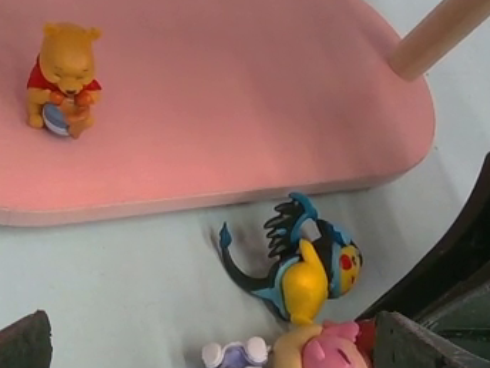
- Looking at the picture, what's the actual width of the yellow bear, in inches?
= 1.1
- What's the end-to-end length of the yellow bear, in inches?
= 1.9
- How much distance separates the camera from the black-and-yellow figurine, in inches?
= 11.5
